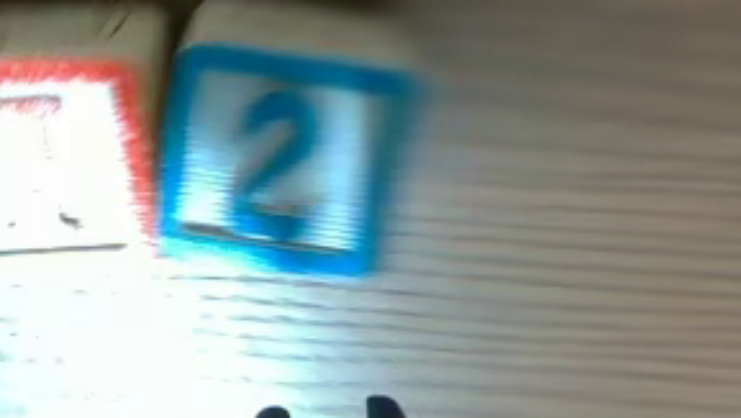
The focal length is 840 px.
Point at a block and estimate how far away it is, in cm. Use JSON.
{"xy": [296, 83], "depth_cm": 10.1}
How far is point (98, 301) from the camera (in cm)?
14.0
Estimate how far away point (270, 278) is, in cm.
14.0
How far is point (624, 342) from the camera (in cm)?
14.9
